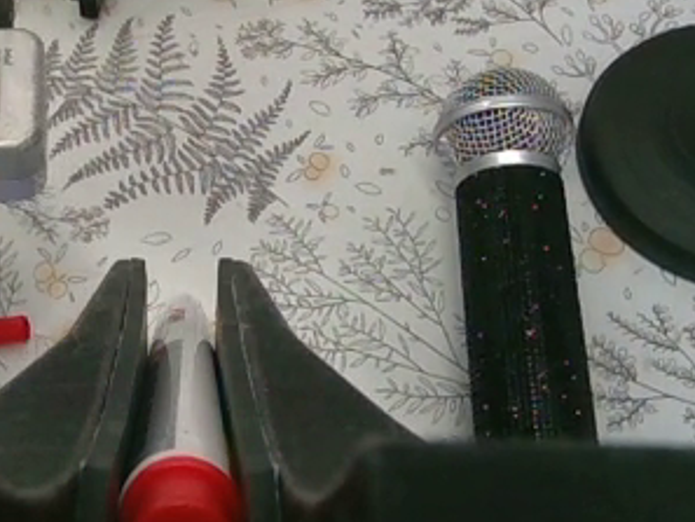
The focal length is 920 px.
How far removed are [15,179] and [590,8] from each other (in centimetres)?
28.9

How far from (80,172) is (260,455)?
338mm

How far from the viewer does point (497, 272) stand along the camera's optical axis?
13.08 inches

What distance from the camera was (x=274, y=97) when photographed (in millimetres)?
407

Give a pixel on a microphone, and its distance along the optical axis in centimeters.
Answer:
(523, 258), 33.0 centimeters

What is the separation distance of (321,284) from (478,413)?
8.1cm

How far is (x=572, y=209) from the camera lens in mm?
379

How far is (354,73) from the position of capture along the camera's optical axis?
1.345 ft

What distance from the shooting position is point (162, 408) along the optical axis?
9.6 centimetres

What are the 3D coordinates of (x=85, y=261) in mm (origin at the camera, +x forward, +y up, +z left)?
(376, 0, 109)

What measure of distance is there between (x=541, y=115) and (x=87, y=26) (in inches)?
8.65

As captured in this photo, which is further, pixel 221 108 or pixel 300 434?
pixel 221 108

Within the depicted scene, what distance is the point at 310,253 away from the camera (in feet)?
1.232

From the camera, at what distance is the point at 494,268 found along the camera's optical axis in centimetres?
33.3

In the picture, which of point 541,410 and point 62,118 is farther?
point 62,118

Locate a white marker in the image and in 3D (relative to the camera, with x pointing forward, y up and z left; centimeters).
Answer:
(179, 399), at (9.7, -1.4, 1.8)

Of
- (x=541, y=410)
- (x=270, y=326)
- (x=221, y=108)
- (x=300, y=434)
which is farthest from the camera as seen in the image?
(x=221, y=108)

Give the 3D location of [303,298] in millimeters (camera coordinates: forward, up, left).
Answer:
(368, -14, 18)

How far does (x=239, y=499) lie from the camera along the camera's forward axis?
0.267ft
